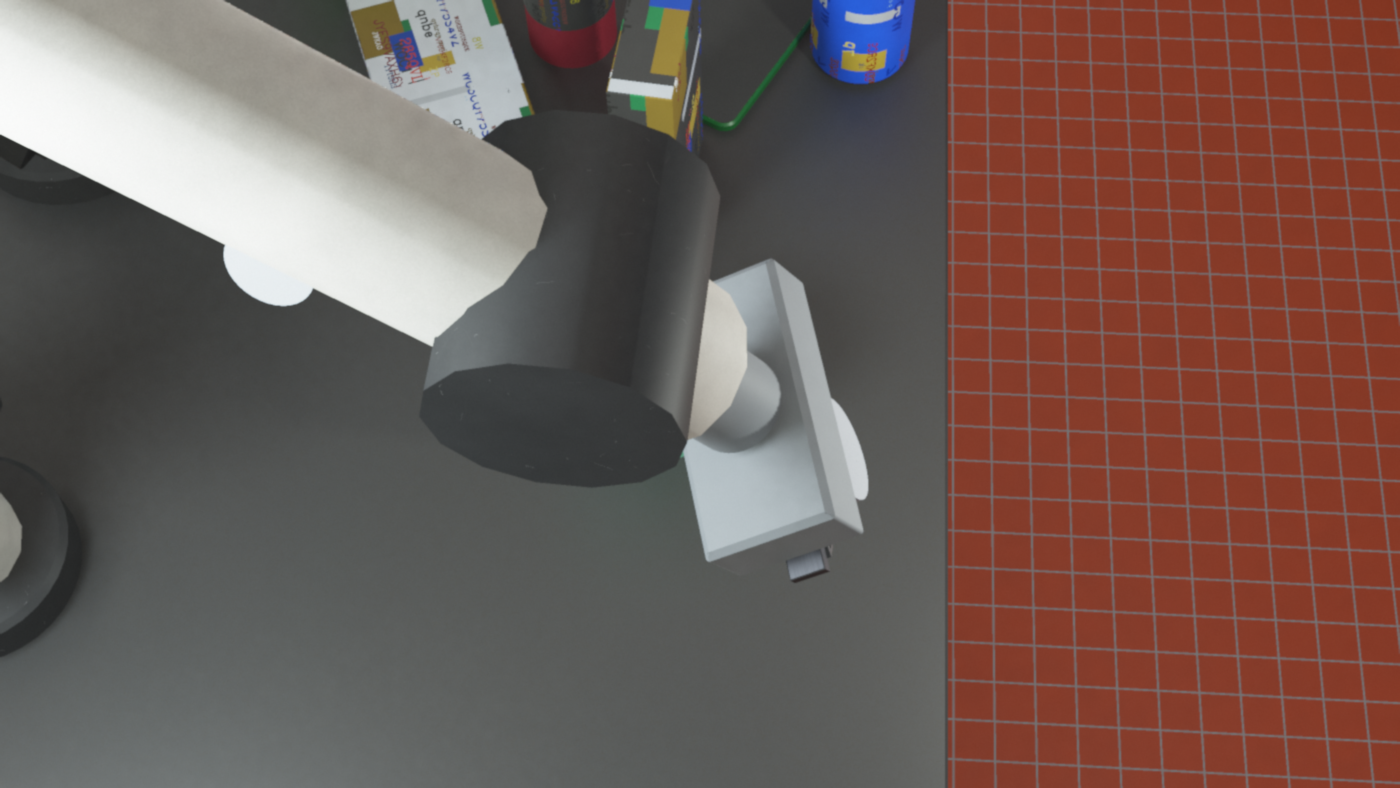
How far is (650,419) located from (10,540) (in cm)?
58.8

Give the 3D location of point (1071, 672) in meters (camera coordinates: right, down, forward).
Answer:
(0.391, 0.293, 2.025)

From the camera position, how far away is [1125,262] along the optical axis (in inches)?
88.81

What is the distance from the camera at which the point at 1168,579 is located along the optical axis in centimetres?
207.2

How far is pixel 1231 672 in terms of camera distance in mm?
2023

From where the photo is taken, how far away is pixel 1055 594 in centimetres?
206.5

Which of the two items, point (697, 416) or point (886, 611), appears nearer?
point (697, 416)

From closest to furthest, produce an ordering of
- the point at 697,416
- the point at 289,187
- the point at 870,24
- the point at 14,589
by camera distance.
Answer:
1. the point at 289,187
2. the point at 697,416
3. the point at 14,589
4. the point at 870,24

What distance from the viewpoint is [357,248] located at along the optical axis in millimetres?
618

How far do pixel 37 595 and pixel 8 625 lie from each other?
22mm

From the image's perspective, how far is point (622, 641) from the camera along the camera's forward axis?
1.11 meters

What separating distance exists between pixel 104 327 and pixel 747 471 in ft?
1.92

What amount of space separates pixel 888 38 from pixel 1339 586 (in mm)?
1088

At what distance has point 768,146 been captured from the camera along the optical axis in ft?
4.15

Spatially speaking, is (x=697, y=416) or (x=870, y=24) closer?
(x=697, y=416)

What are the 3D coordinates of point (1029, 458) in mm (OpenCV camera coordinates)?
(366, 72, 2140)

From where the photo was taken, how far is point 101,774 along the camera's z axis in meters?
1.07

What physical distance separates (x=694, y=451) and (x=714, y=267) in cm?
44.1

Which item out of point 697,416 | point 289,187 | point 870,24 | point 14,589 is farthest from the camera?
point 870,24

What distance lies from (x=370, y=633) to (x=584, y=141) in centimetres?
53.4

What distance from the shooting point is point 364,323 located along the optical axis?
1.21 meters

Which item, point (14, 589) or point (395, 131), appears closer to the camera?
point (395, 131)

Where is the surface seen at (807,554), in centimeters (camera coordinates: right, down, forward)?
(4.5, 6.7, 80.0)
